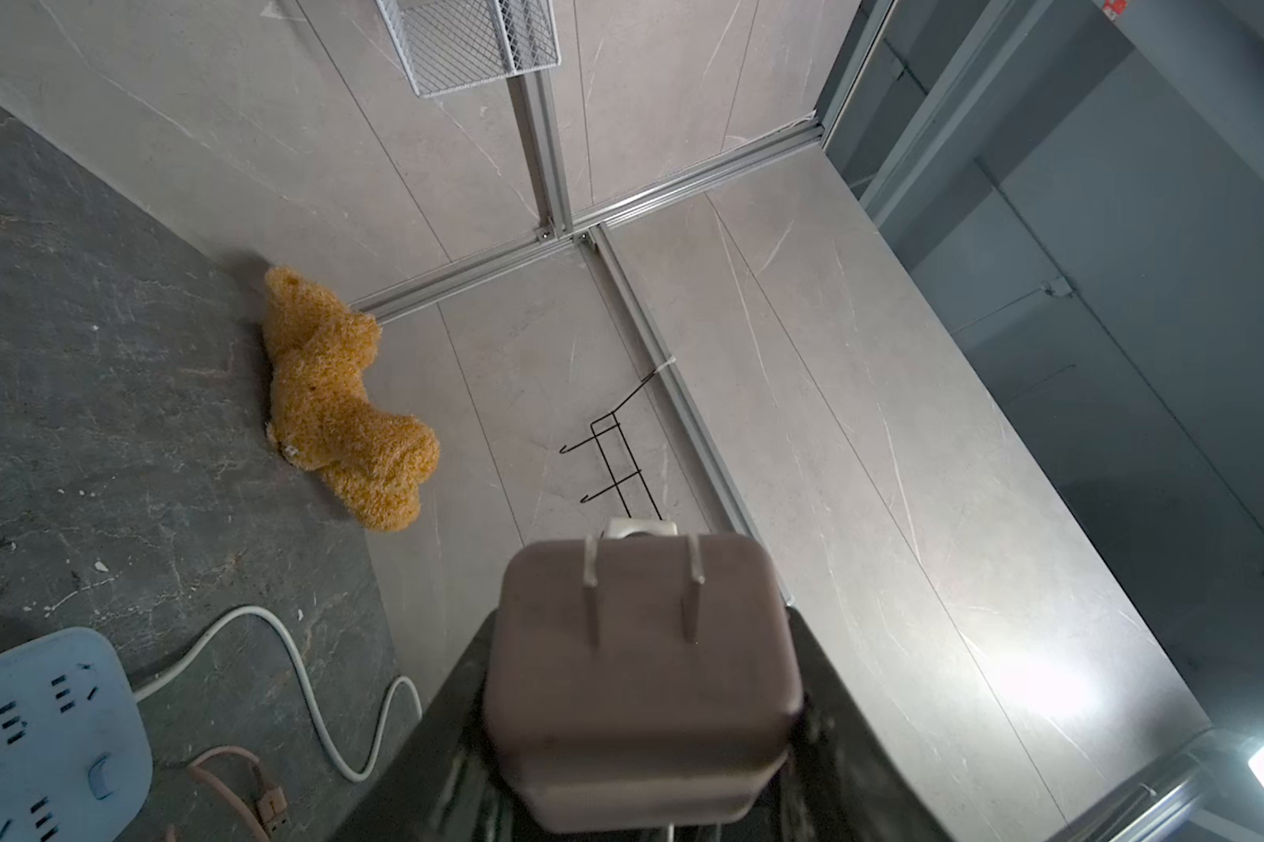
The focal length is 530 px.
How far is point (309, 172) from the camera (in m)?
0.606
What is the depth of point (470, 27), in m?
0.478
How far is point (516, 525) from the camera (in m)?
0.770
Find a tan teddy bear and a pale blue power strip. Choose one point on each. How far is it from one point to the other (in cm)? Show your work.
Tan teddy bear: at (347, 404), depth ≈ 57.5 cm
Pale blue power strip: at (17, 733), depth ≈ 23.2 cm
Gap in the image plane ≈ 11.2 cm
Depth gap = 57.5 − 23.2 = 34.3 cm
Straight-line distance = √(gap in the image plane² + depth gap²) = √(11.2² + 34.3²) = 36.1 cm
